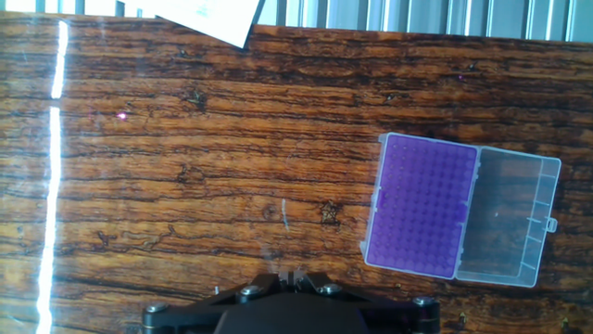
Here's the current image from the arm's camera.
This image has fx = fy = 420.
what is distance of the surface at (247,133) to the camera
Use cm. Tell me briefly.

42.4 cm.

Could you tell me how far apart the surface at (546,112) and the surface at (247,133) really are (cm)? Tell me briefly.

It's about 29.9 cm.

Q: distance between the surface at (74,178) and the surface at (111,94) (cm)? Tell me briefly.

The distance is about 9.4 cm.

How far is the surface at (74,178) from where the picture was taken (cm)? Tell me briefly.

42.9 cm from the camera.

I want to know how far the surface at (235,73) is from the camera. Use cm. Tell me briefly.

Its depth is about 42.0 cm.

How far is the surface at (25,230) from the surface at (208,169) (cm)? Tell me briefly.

approx 20.0 cm

